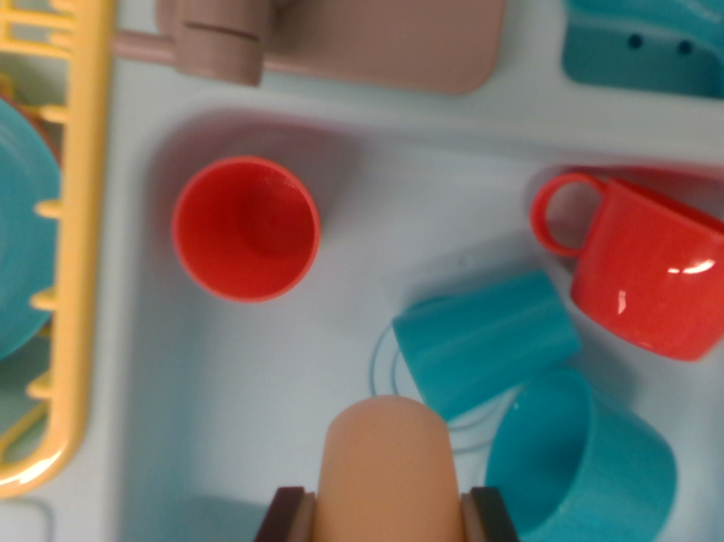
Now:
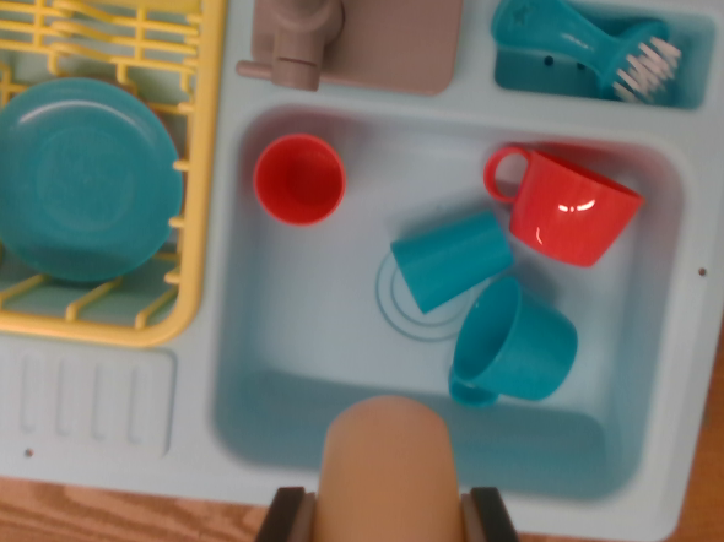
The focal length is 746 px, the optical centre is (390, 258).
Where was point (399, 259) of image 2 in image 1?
[405, 344]
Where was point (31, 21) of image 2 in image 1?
out of view
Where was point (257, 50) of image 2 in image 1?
[162, 15]
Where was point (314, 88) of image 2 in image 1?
[254, 81]
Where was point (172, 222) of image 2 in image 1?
[37, 301]
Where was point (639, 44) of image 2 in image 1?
out of view
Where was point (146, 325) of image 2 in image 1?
[3, 463]
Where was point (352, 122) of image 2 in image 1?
[334, 134]
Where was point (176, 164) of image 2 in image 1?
[40, 208]
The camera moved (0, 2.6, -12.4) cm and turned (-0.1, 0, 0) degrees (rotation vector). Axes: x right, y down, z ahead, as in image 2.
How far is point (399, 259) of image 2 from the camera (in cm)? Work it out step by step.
Same point in image 1: (405, 344)
Lens distortion: small
Corrected for the turn = (405, 344) rotated by (0.1, 0, 0) degrees = (405, 343)
Parallax in y = 343 - 259 = 84 px
Pixels from centre = 343 - 258 = 85 px
Depth = (focal length * move down - pixels from centre * move ahead) / parallax = (746 * 2.6 - 85 * (-12.4)) / 84 = (1939.6 - (-1054)) / 84 = 2993.6 / 84 = 35.6 cm
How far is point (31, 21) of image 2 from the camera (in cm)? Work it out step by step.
Same point in image 1: out of view, so can't triangulate
Depth: about 35.4 cm
